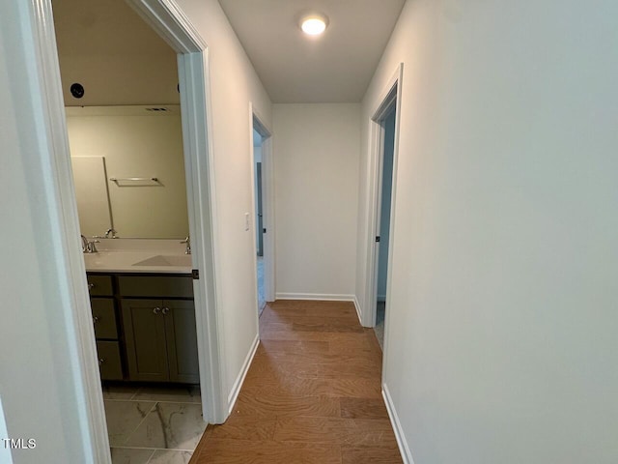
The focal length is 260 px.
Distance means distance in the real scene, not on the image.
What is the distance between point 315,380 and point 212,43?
225cm

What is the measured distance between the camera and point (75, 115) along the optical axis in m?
2.03

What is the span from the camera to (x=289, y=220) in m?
3.21

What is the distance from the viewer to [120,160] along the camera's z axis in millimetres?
2100

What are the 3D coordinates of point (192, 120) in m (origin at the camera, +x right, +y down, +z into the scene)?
(-0.57, -0.55, 1.27)

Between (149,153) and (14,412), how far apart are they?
200cm

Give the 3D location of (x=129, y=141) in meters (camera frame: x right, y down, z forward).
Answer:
(-1.45, -0.73, 2.09)

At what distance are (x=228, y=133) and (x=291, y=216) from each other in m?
1.67

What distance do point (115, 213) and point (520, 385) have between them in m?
2.67

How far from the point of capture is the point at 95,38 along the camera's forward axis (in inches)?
62.0

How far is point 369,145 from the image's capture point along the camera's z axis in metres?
2.50

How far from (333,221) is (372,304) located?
3.52 ft

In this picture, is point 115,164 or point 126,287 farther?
point 115,164

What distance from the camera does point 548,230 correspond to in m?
0.54

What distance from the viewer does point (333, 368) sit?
207 centimetres

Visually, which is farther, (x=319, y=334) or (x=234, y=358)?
(x=319, y=334)

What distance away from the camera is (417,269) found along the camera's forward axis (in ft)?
4.05

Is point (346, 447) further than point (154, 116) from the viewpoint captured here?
No

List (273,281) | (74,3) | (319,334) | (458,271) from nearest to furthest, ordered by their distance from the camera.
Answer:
(458,271) < (74,3) < (319,334) < (273,281)

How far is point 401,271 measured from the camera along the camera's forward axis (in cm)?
147

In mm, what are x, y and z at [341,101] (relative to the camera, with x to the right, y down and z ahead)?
(369, -1481, 2941)

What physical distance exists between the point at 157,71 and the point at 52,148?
1.79 m

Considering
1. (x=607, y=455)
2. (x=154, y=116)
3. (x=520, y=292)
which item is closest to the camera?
(x=607, y=455)
